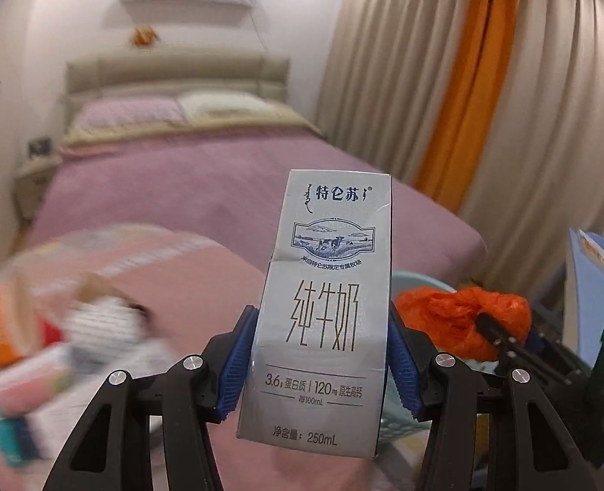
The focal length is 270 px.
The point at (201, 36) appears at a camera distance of 1557 mm.
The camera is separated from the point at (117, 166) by 993 mm.
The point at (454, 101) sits 1385 mm from the camera.
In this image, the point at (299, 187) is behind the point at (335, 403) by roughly 44 mm.
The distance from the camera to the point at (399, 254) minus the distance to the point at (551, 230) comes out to -270 mm.
